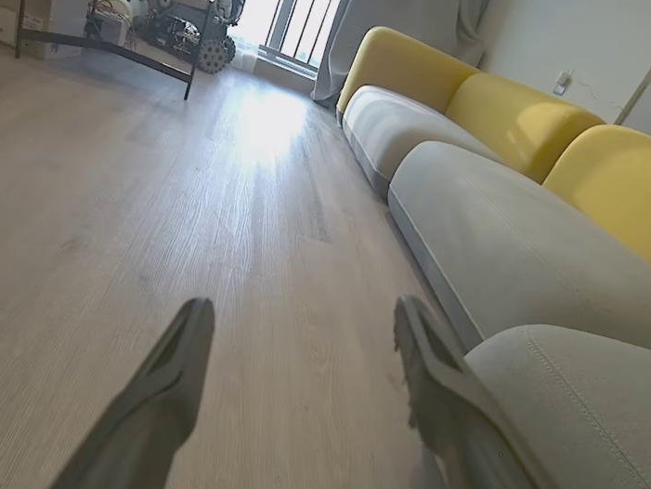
Prompt: What's the z-distance of the point at (540, 252) from the camera in inches?
Response: 39.0

Prompt: Going by depth from the camera, is the point at (303, 403) the nearer one relative to the point at (340, 103)? Return a boolean.
Response: true

Prompt: Find the depth of the point at (30, 2). Measure in inches.
Response: 70.5

Prompt: Camera-to-point at (631, 286) range in inches?
Response: 36.4

Prompt: In terms of distance to the camera, which is greater: the point at (224, 158) or the point at (14, 298)?
Response: point at (224, 158)

